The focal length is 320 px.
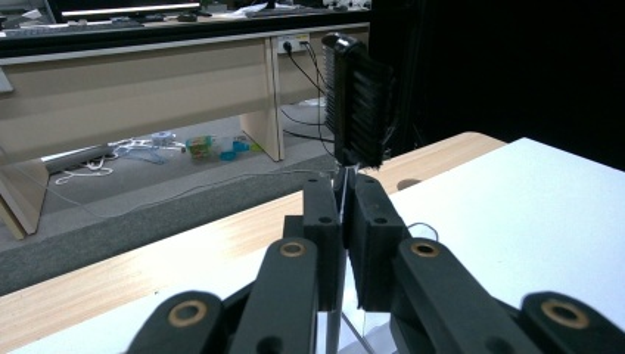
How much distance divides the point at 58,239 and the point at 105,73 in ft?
2.392

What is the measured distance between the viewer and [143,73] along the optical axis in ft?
4.291

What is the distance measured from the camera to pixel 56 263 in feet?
4.020

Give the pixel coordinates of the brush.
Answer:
(358,101)

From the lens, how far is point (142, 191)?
1.642 meters

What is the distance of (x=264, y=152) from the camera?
1983 millimetres

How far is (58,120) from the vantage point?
122.9 centimetres

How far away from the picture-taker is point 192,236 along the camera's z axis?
0.384 m

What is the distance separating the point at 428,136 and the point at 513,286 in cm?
120.9

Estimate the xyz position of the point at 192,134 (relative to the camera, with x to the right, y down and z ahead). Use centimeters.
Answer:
(-82.7, -29.3, 220.7)

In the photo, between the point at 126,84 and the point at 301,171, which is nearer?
the point at 126,84

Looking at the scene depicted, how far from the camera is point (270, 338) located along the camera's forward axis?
0.049m

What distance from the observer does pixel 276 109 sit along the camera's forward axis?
5.542ft

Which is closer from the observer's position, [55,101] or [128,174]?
[55,101]

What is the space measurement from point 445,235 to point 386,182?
5.51 inches

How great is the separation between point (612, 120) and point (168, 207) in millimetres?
1654

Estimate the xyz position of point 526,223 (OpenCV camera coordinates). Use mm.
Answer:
(244, 52, 361)

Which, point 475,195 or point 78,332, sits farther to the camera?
point 475,195
